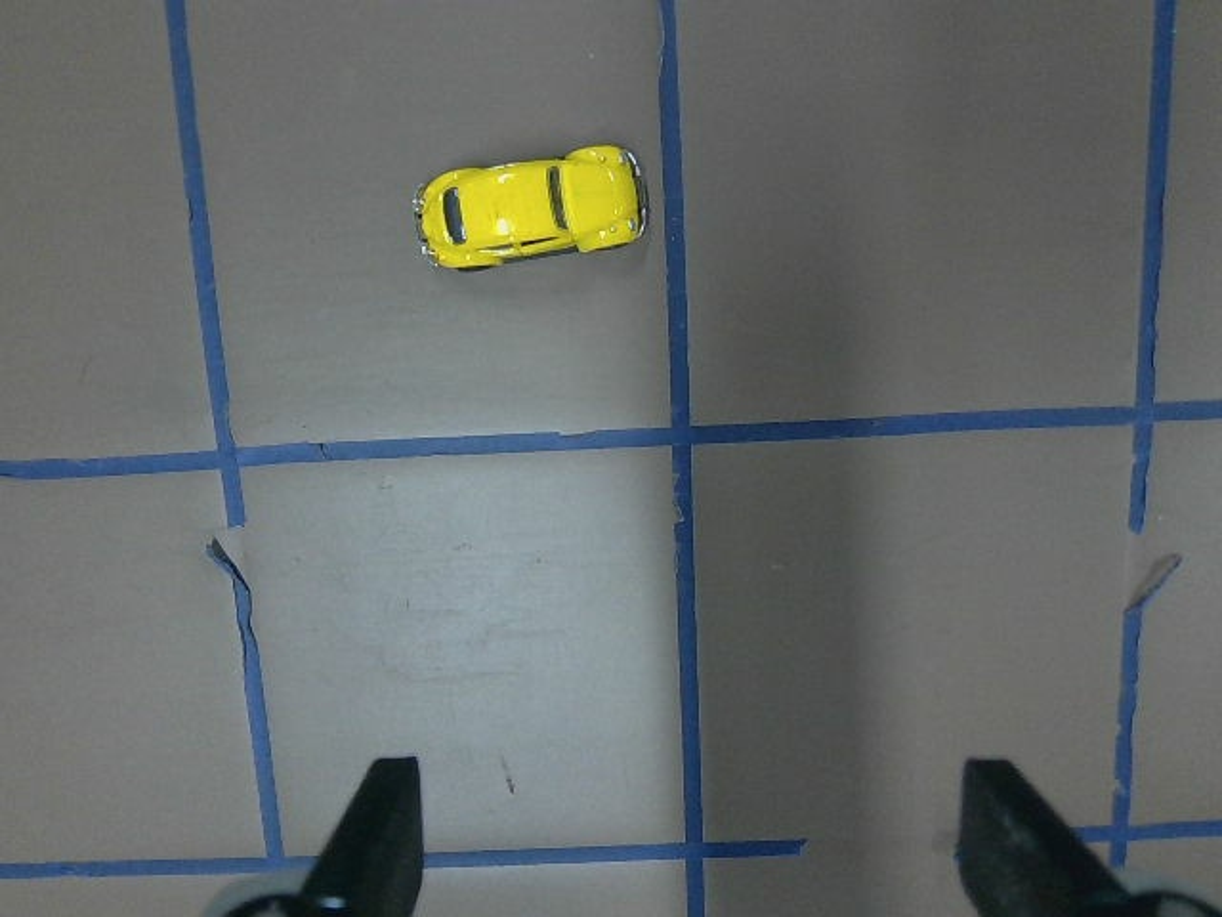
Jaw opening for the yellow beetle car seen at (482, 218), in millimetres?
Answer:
~42mm
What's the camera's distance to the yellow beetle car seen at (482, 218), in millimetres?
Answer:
~419mm
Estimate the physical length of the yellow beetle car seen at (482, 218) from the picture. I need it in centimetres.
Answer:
~11.3cm
